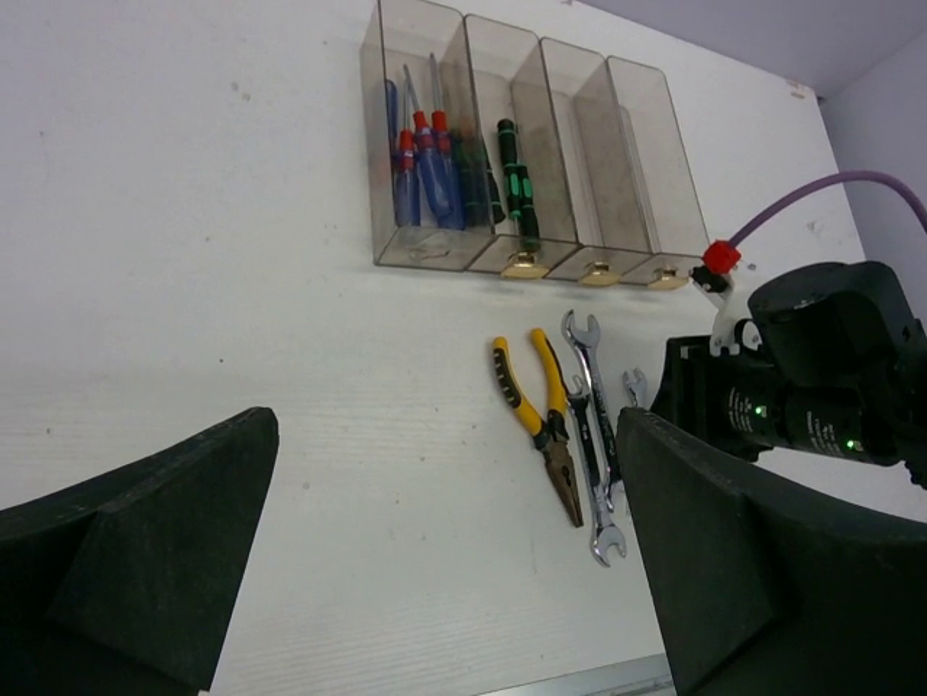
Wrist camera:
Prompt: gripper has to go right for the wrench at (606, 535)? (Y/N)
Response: Y

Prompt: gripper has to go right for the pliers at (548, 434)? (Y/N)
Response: Y

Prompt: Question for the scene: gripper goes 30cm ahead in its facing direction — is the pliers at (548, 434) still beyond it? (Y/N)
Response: N

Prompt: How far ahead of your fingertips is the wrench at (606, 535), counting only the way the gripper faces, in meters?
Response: Around 0.095m

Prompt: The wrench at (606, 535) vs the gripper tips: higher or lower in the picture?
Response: Lower

